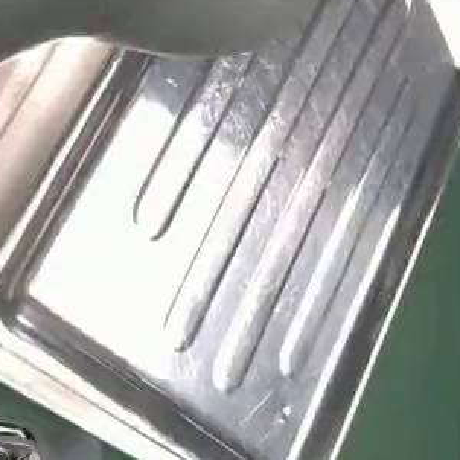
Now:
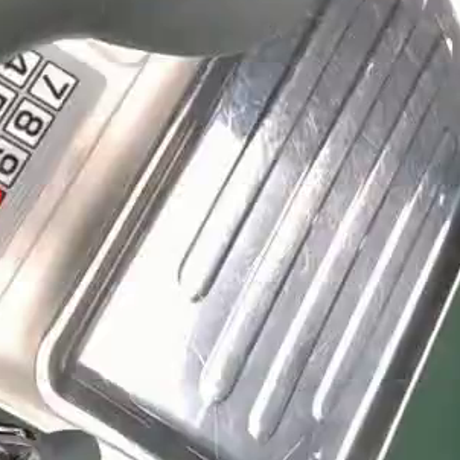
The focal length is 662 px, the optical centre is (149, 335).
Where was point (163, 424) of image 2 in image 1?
[123, 368]
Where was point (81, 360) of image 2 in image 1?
[31, 292]
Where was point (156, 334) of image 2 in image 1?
[110, 272]
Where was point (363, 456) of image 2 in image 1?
[332, 414]
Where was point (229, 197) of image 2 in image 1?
[184, 133]
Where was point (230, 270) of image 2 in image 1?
[188, 210]
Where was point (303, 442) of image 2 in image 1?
[271, 397]
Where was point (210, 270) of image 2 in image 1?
[169, 208]
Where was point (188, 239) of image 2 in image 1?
[142, 175]
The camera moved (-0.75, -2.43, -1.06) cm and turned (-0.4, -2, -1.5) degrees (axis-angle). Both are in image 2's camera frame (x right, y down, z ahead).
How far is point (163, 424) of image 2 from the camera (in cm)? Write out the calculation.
In image 1: (123, 368)
Lens distortion: small
Corrected for the turn = (123, 368) rotated by (0.4, 2, 1.5) degrees = (145, 363)
Disparity in y = 363 - 424 = -61 px
Pixels from centre = 363 - 335 = 28 px
Depth = (focal length * move down - pixels from centre * move ahead) / disparity = (662 * (-2.43) - 28 * (-1.06)) / (-61) = (-1608.66 - (-29.68)) / (-61) = -1578.98 / (-61) = 25.9 cm
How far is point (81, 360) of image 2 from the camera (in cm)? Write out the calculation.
In image 1: (31, 292)
Lens distortion: small
Corrected for the turn = (31, 292) rotated by (0.4, 2, 1.5) degrees = (56, 285)
Disparity in y = 285 - 360 = -75 px
Pixels from centre = 285 - 335 = -50 px
Depth = (focal length * move down - pixels from centre * move ahead) / disparity = (662 * (-2.43) - (-50) * (-1.06)) / (-75) = (-1608.66 - 53) / (-75) = -1661.66 / (-75) = 22.2 cm
